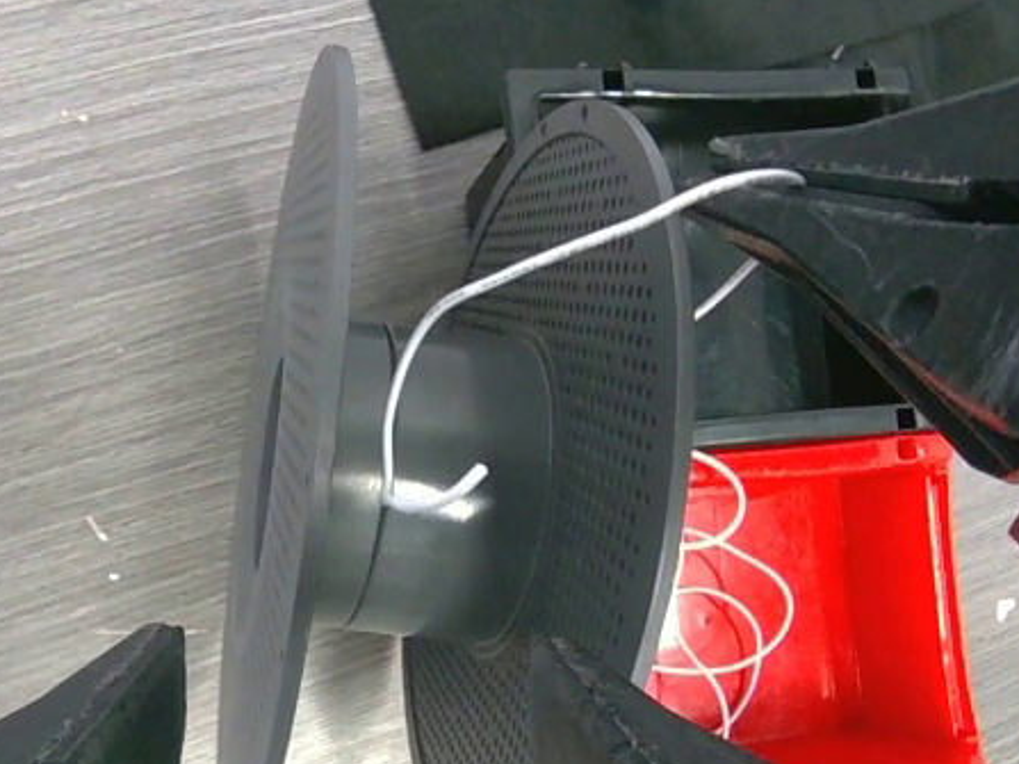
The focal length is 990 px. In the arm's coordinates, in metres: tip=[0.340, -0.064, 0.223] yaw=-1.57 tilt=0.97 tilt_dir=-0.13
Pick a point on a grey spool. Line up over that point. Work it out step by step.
Grey spool: at (527, 372)
Spot straight below the gripper: (256, 627)
Offset right in the picture ≈ 0.052 m
Offset up in the picture ≈ 0.060 m
Picture right, in the arm's axes = (cos(yaw), sin(yaw)) = (cos(-1.57), sin(-1.57)) = (0.001, -1.000)
Picture up, in the arm's axes = (-sin(yaw), cos(yaw)) = (1.000, 0.001)
Move = offset right * picture right + offset up * picture up = 0.052 * (0.001, -1.000) + 0.060 * (1.000, 0.001) = (0.060, -0.052) m
Target = tip + move = (0.340, -0.064) + (0.060, -0.052) = (0.400, -0.116) m
Length of the move = sqrt(0.060^2 + (-0.052)^2) = 0.079 m
Lined up already (within 0.02 m)? 0.079 >= 0.02, so no
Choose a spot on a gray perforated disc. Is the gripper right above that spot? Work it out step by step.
Gray perforated disc: at (600, 306)
Spot straight below the gripper: (256, 627)
Offset right in the picture ≈ 0.058 m
Offset up in the picture ≈ 0.068 m
Picture right, in the arm's axes = (cos(yaw), sin(yaw)) = (cos(-1.57), sin(-1.57)) = (0.001, -1.000)
Picture up, in the arm's axes = (-sin(yaw), cos(yaw)) = (1.000, 0.001)
Move = offset right * picture right + offset up * picture up = 0.058 * (0.001, -1.000) + 0.068 * (1.000, 0.001) = (0.068, -0.058) m
Target = tip + move = (0.340, -0.064) + (0.068, -0.058) = (0.408, -0.122) m
Length of the move = sqrt(0.068^2 + (-0.058)^2) = 0.089 m
Lined up (within 0.02 m)? 0.089 >= 0.02, so no
